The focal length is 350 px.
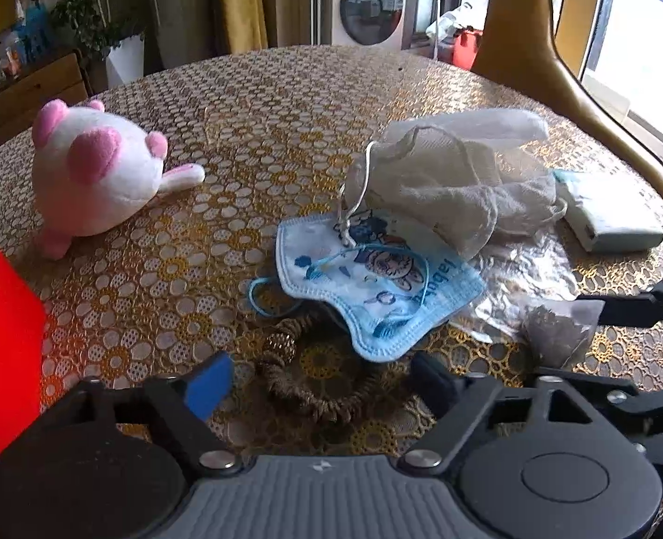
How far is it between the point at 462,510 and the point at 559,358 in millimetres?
144

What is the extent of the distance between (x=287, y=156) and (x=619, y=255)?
29.4cm

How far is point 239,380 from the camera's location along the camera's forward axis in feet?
0.513

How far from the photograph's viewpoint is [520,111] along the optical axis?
8.50 inches

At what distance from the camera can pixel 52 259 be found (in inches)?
7.78

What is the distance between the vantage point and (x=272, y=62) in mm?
447

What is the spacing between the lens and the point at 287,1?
3.841 feet

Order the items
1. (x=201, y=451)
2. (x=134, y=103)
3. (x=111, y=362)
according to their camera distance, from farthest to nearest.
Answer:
(x=134, y=103) → (x=111, y=362) → (x=201, y=451)

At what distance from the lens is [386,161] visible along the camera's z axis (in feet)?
0.682

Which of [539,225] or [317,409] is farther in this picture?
[539,225]

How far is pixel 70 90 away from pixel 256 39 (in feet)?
2.777

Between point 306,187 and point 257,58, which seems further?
point 257,58

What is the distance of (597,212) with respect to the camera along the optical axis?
0.702ft

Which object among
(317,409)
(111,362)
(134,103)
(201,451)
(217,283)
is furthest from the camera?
(134,103)

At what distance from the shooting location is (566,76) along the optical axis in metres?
0.540

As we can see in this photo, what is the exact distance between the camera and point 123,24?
1061mm

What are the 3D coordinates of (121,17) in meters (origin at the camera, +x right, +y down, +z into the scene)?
(-0.945, -1.161, 1.064)

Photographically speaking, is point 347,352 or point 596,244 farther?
point 596,244

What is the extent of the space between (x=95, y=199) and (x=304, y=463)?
189 millimetres

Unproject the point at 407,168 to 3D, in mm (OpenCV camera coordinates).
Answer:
(47, -63, 209)

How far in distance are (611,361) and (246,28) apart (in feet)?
5.198

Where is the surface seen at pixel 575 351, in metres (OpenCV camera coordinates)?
(0.128, 0.043, 0.147)

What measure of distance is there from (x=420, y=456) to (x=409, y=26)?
247.2 cm
